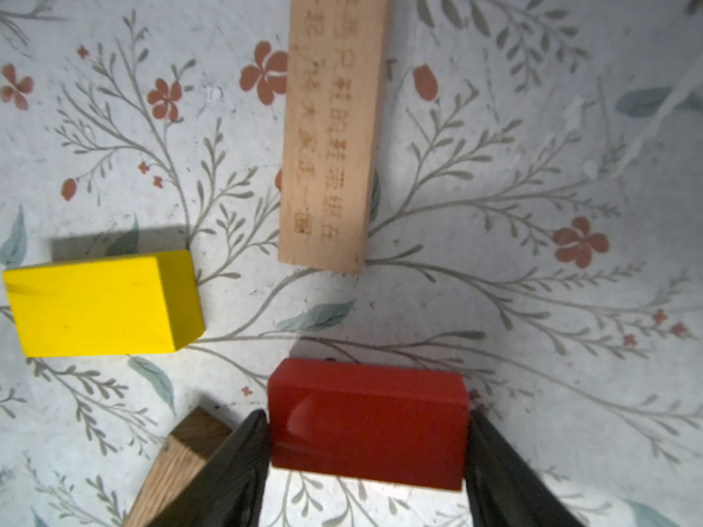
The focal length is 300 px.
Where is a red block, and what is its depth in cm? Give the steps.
Pixel: (360, 420)
Edges: (269, 413), (467, 432)
Span in pixels = √((467 - 269)² + (432 - 413)²) = 199 px
Real span ≈ 5.8 cm
Distance from the camera = focal length · real span / span in pixels = 300 · 5.8 / 199 = 8.7 cm
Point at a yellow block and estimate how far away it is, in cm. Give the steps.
Pixel: (114, 306)
Edges: (99, 259), (108, 354)
Span in pixels = √((108 - 99)² + (354 - 259)²) = 95 px
Real span ≈ 3.0 cm
Distance from the camera = focal length · real span / span in pixels = 300 · 3.0 / 95 = 9.5 cm
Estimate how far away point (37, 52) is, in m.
0.101
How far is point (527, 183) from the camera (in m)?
0.087
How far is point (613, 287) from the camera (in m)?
0.089
